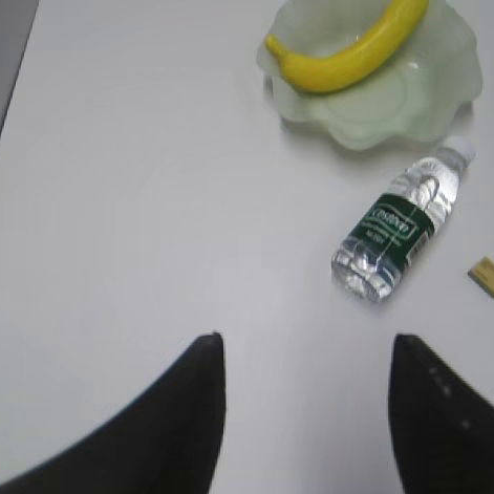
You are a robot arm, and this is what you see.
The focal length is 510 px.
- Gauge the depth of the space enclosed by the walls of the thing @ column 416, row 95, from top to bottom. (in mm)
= 49
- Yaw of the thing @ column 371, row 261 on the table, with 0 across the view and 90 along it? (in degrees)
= 49
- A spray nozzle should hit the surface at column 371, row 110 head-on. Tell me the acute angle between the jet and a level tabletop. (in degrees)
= 89
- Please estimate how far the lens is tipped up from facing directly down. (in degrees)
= 22
